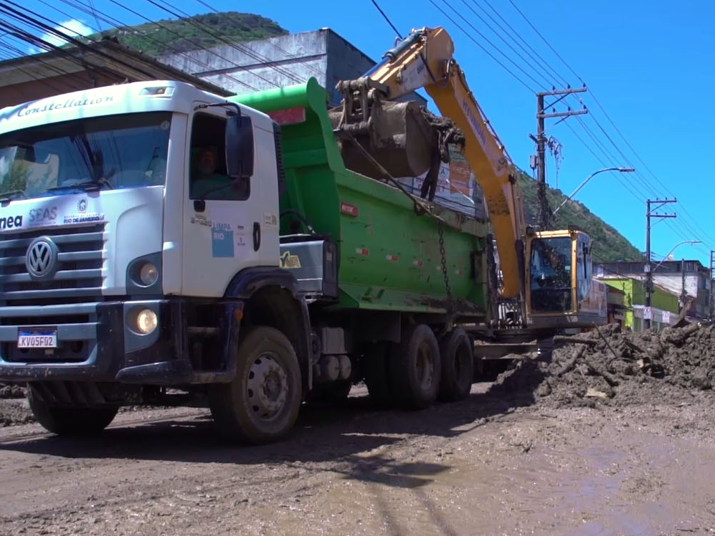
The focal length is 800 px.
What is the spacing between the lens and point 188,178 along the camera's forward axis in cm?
662

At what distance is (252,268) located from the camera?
719 centimetres

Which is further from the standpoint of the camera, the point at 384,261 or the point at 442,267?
the point at 442,267

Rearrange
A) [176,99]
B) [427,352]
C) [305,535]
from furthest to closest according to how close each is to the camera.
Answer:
1. [427,352]
2. [176,99]
3. [305,535]

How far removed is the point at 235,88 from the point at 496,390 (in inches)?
895

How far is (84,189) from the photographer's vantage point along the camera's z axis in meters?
6.61

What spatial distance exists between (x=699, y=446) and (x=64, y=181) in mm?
6478

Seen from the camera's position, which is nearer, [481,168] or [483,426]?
[483,426]

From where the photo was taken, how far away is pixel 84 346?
645 cm

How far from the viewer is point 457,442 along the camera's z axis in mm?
7794

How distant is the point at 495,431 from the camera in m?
8.50

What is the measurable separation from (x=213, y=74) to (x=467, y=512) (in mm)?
28472

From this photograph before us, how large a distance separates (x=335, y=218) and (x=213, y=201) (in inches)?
78.7

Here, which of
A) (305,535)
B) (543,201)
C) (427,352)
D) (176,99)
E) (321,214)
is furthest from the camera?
(543,201)

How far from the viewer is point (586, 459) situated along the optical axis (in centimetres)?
711

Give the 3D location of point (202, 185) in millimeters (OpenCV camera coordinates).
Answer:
(-1297, -697, 6789)

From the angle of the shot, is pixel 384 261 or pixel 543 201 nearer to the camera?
pixel 384 261

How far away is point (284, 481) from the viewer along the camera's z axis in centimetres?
589

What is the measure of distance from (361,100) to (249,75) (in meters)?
22.2

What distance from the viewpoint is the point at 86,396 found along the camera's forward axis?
681 centimetres

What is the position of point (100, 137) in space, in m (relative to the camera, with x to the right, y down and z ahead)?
(-2.14, -1.09, 6.79)

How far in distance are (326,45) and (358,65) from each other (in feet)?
8.00

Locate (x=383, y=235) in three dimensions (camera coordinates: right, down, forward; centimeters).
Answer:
(32, -40, 971)
